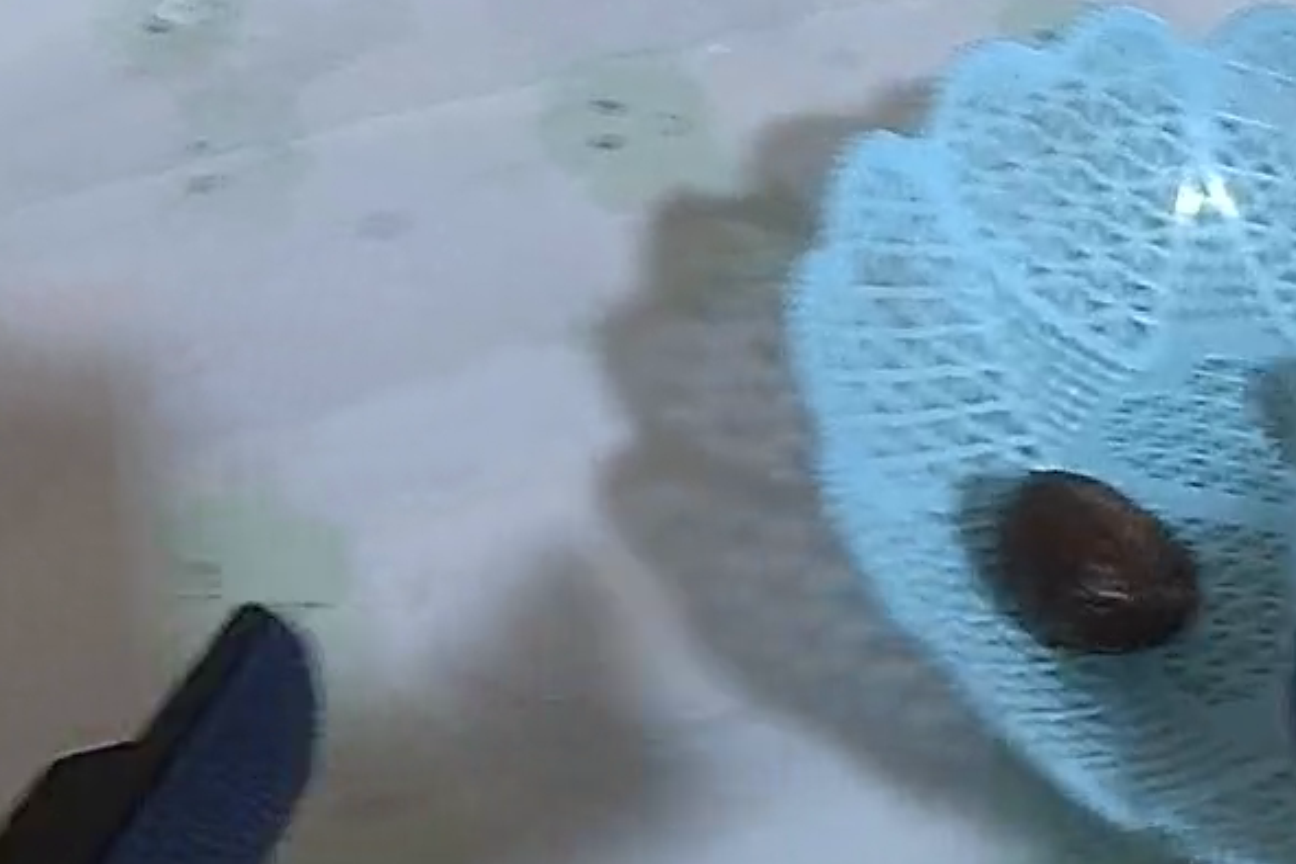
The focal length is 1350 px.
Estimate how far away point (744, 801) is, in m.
0.218
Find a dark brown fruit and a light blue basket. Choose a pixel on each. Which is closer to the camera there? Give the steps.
Dark brown fruit: pixel (1093, 571), depth ≈ 22.5 cm
Light blue basket: pixel (1141, 253), depth ≈ 30.1 cm
Depths: 22.5 < 30.1
Answer: dark brown fruit
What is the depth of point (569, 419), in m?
0.279
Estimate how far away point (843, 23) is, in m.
0.392
